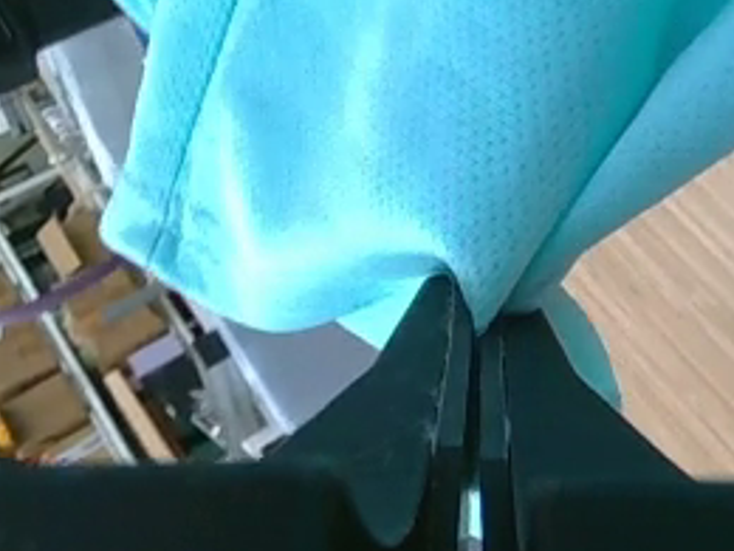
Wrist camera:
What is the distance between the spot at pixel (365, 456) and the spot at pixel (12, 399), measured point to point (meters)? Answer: Approx. 4.145 m.
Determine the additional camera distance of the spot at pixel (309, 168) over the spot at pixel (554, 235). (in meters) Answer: Approx. 0.023 m.
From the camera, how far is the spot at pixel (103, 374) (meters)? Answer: Approx. 4.007 m.
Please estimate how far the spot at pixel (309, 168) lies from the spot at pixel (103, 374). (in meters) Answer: Approx. 3.974 m.
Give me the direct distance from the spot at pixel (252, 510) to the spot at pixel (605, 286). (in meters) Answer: Approx. 0.286 m.
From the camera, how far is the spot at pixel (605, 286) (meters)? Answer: Approx. 0.313 m.
